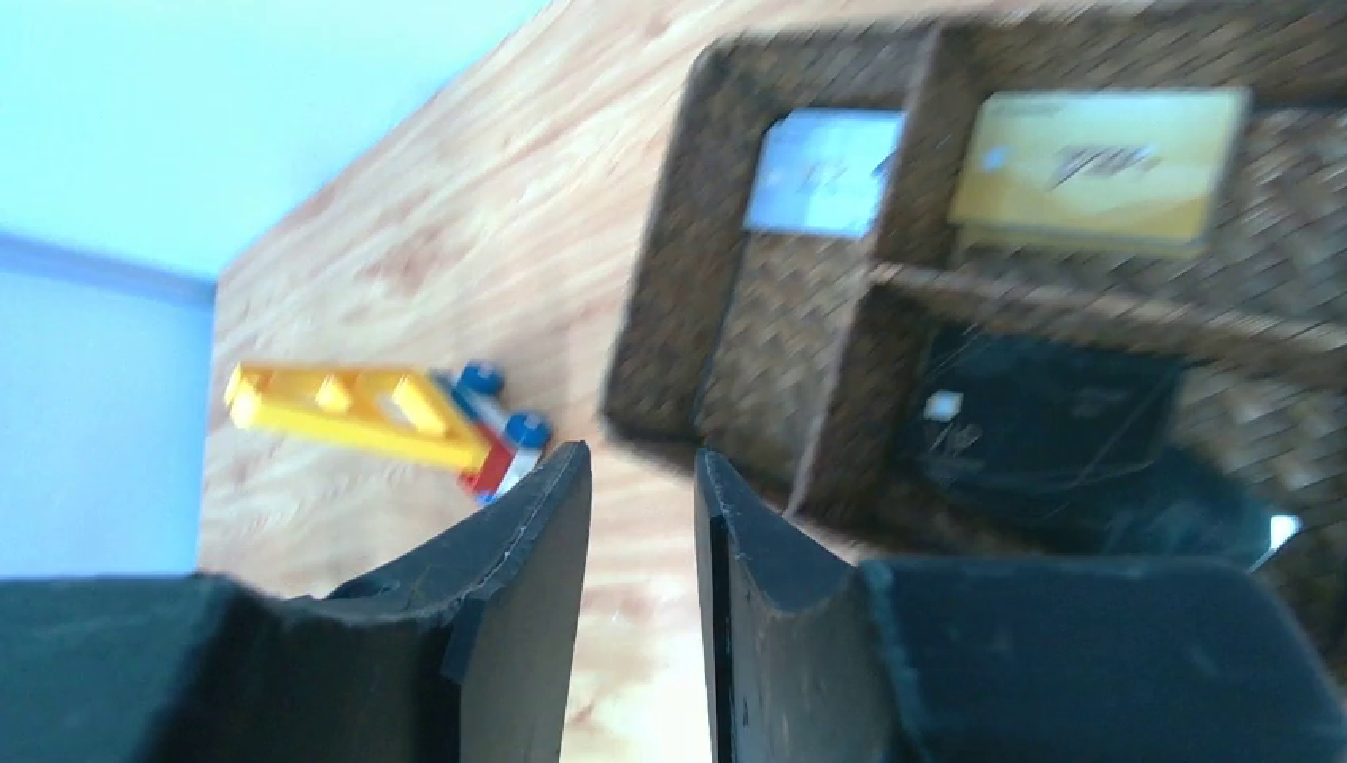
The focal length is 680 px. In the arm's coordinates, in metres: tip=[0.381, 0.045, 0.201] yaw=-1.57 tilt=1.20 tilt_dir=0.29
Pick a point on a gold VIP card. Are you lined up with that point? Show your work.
Gold VIP card: at (1092, 166)
Spot straight below the gripper: (915, 495)
Error right in the image ≈ 0.083 m
Error up in the image ≈ 0.118 m
Image right, in the arm's axes = (cos(yaw), sin(yaw)) = (cos(-1.57), sin(-1.57)) = (0.001, -1.000)
Image up, in the arm's axes = (-sin(yaw), cos(yaw)) = (1.000, 0.001)
Move = error right × image right + error up × image up = 0.083 × (0.001, -1.000) + 0.118 × (1.000, 0.001) = (0.118, -0.083) m
Goal = tip + move = (0.381, 0.045) + (0.118, -0.083) = (0.499, -0.038) m
Length of the move = √(0.118² + (-0.083)²) = 0.144 m
Lined up (within 0.02 m)? 0.144 ≥ 0.02, so no
